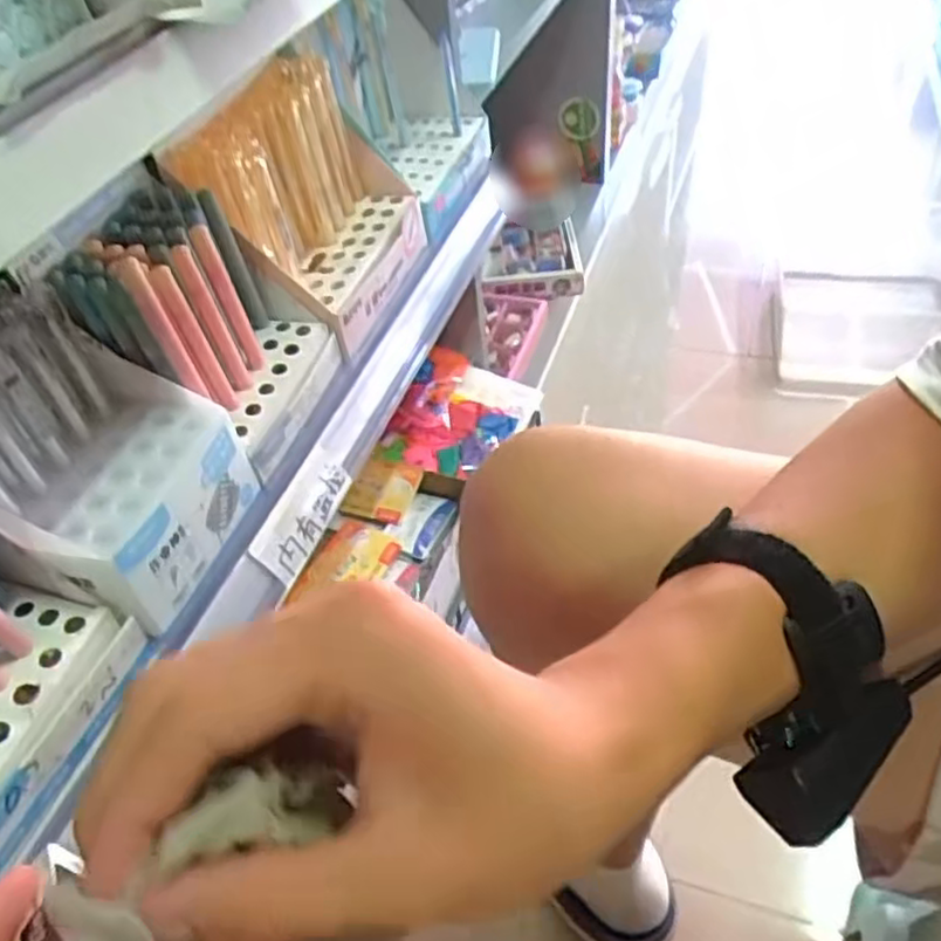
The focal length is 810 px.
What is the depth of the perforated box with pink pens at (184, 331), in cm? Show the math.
Edges: (101, 223), (317, 406)
Physical span ≈ 16.6 cm
Span in the image = √((317 - 101)² + (406 - 223)²) = 283 px
Depth = focal length · physical span / span in the image = 810 · 16.6 / 283 = 47.5 cm
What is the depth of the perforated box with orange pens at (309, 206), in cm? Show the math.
Edges: (229, 100), (405, 283)
Physical span ≈ 17.7 cm
Span in the image = √((405 - 229)² + (283 - 100)²) = 254 px
Depth = focal length · physical span / span in the image = 810 · 17.7 / 254 = 56.4 cm
